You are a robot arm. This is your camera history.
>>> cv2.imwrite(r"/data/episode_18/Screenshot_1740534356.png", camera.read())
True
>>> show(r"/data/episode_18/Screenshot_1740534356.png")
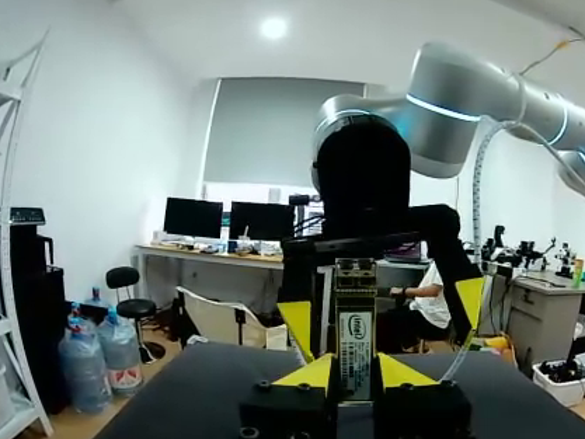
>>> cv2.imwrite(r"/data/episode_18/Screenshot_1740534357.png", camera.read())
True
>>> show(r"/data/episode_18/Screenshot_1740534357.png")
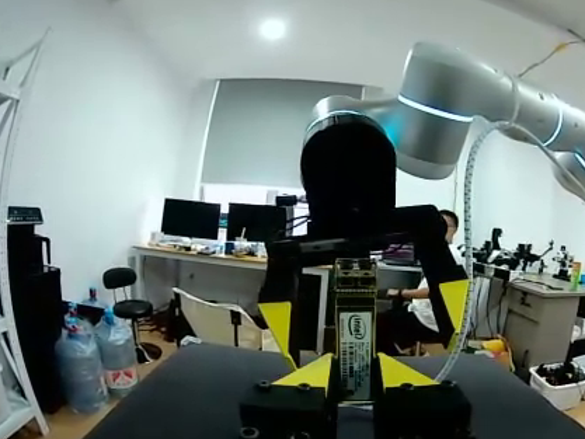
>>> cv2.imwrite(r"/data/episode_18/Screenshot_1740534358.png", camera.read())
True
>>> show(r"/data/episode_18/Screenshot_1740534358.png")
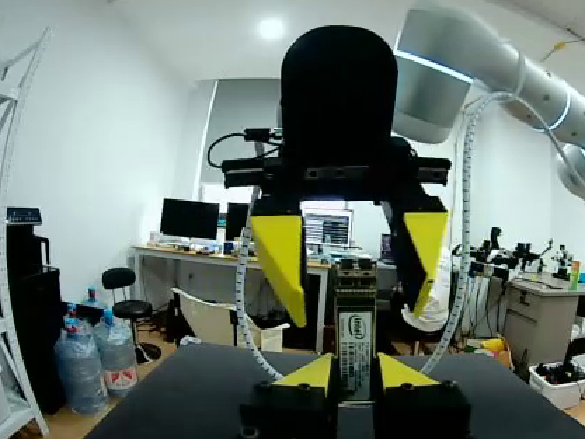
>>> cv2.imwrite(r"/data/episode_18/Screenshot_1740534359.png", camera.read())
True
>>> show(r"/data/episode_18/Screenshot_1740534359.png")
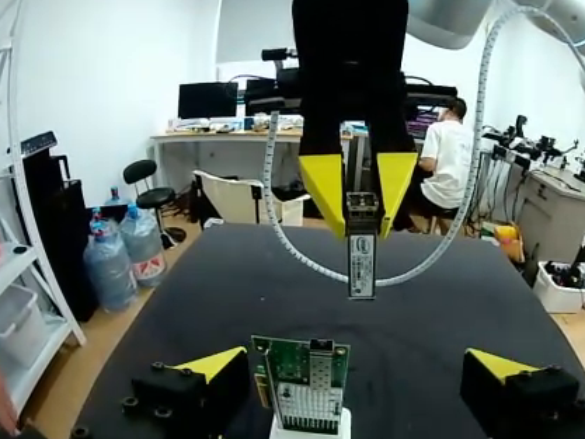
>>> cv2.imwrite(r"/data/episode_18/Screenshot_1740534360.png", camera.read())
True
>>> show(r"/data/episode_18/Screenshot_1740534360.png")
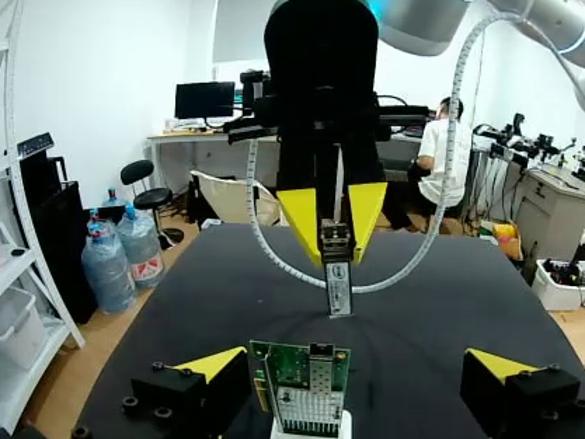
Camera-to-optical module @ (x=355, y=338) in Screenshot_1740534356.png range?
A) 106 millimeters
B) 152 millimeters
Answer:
A) 106 millimeters
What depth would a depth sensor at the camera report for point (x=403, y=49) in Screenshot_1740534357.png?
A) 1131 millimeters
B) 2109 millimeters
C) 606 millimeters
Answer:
B) 2109 millimeters
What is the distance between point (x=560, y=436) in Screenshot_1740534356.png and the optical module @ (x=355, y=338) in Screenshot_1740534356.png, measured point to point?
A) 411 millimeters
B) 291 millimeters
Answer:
A) 411 millimeters
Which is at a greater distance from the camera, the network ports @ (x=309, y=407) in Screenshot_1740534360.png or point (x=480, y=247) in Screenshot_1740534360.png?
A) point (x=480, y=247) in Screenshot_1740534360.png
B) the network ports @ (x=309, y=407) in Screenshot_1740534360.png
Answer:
A) point (x=480, y=247) in Screenshot_1740534360.png
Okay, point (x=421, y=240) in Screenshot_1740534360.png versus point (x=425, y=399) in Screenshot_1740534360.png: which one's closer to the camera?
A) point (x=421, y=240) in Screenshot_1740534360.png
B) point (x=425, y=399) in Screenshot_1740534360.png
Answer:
B) point (x=425, y=399) in Screenshot_1740534360.png
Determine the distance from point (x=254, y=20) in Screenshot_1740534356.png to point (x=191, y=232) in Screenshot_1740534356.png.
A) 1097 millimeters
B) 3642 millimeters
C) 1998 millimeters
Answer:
C) 1998 millimeters
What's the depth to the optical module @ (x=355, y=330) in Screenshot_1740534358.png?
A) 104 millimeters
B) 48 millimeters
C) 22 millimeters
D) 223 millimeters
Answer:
A) 104 millimeters
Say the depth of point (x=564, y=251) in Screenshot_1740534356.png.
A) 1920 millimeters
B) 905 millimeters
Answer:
A) 1920 millimeters
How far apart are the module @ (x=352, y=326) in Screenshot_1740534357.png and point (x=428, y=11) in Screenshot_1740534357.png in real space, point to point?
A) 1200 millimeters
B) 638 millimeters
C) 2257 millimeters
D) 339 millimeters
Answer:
C) 2257 millimeters
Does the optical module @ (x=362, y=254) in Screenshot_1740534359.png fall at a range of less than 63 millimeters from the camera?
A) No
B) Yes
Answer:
A) No
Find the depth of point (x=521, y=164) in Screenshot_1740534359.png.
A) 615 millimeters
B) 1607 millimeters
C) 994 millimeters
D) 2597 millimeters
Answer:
B) 1607 millimeters
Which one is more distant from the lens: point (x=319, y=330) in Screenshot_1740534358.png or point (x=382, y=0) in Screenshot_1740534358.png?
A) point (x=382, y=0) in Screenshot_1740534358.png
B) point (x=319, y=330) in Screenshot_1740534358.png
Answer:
B) point (x=319, y=330) in Screenshot_1740534358.png
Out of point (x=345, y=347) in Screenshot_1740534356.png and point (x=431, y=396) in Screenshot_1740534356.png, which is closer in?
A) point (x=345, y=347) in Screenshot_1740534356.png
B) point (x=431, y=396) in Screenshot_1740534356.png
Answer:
B) point (x=431, y=396) in Screenshot_1740534356.png
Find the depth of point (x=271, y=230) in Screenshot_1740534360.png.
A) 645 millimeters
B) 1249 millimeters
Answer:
A) 645 millimeters
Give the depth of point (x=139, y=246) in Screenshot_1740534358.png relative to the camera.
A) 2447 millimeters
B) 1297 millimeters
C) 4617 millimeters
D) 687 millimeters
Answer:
A) 2447 millimeters
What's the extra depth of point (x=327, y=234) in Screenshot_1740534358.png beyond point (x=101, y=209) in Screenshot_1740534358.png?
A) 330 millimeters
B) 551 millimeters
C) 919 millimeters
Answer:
B) 551 millimeters
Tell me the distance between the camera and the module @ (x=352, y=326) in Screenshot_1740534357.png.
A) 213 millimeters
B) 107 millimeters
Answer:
B) 107 millimeters
